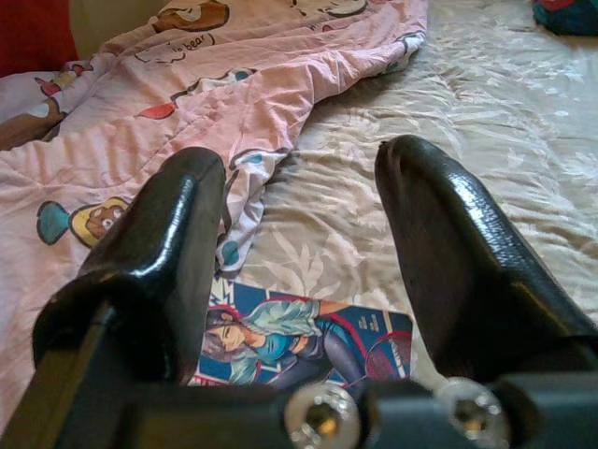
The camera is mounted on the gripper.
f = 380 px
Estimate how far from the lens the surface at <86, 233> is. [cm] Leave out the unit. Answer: 40.6
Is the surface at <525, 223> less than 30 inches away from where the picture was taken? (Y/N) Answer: Y
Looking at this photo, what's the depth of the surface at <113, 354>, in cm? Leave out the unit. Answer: 6.1
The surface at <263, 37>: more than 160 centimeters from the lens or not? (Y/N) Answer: N
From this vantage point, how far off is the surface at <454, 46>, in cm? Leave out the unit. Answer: 84.9
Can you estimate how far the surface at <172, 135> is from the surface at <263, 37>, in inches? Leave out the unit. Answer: 15.5
